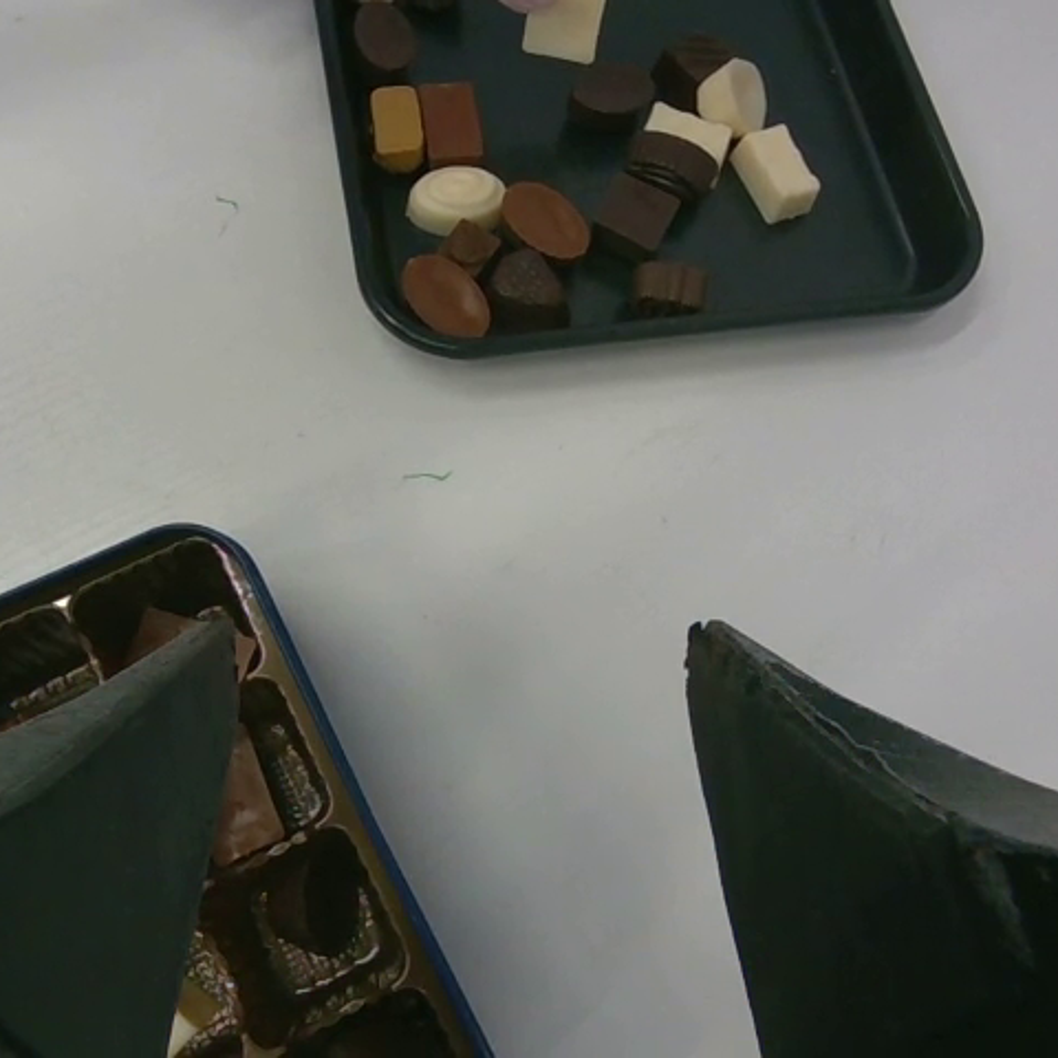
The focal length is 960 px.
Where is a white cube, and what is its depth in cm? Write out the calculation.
Location: (768, 164)
Endpoints: (753, 134), (799, 214)
Apparent size = sqrt((799 - 753)^2 + (214 - 134)^2) = 92 px
Actual size ≈ 3.7 cm
Depth = focal length * actual size / apparent size = 960 * 3.7 / 92 = 38.6 cm
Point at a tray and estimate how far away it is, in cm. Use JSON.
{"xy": [880, 254], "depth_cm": 37.7}
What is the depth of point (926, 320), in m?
0.374
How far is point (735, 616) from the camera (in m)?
0.324
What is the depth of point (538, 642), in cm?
31.4
